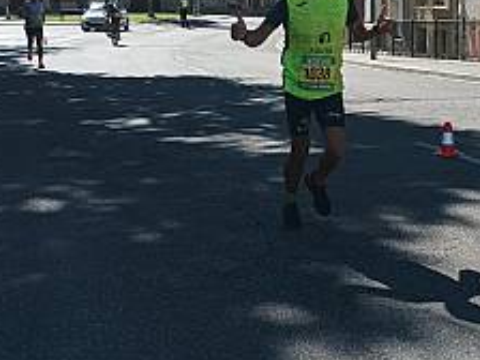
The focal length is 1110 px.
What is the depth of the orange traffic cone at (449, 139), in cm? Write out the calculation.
Edges: (448, 121), (448, 158)
Real size: about 36.6 cm
Size in pixels = 158 - 121 = 37 px
Distance = focal length * real size / size in pixels = 1110 * 36.6 / 37 = 1098.0 cm
